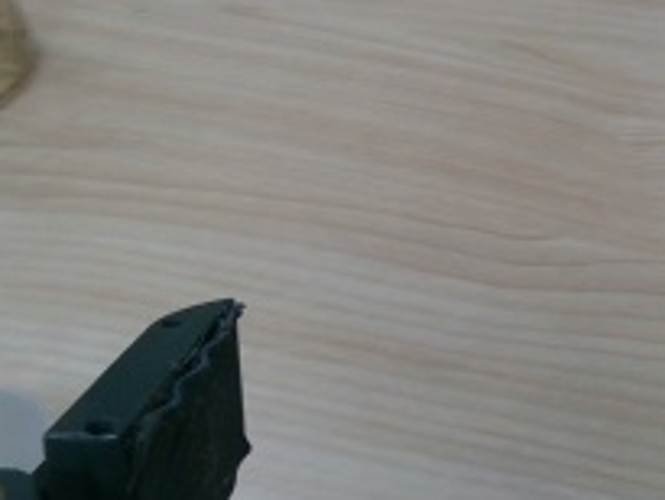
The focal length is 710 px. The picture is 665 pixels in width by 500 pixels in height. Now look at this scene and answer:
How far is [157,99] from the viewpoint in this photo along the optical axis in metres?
0.266

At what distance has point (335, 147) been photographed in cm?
23.8

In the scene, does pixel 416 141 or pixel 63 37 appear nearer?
pixel 416 141

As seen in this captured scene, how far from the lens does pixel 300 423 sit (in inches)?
6.80

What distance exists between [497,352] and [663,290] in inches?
2.02

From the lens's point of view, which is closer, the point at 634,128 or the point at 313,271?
the point at 313,271

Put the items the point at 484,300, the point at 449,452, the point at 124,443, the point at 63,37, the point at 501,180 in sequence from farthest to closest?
the point at 63,37 > the point at 501,180 > the point at 484,300 > the point at 449,452 > the point at 124,443

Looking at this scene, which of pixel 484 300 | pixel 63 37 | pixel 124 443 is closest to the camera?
pixel 124 443

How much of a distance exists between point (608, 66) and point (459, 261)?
4.32 inches

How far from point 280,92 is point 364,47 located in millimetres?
40

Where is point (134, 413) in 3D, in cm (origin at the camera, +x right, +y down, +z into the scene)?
(-1.9, 1.6, 7.0)

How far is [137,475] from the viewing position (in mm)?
67

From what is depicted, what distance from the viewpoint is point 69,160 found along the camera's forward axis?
248mm

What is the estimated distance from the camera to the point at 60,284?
21.2 cm

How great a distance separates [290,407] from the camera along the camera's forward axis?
0.577 feet

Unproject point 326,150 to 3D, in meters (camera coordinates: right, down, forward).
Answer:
(-0.001, -0.032, 0.238)

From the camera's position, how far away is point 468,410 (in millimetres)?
169

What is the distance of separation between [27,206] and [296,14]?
13.0cm

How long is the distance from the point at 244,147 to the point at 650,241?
13.3cm

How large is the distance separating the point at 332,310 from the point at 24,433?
0.266 ft

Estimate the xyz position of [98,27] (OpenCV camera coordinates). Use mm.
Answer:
(-92, -89, 301)

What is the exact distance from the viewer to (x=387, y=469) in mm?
162

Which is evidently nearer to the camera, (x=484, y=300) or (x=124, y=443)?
(x=124, y=443)
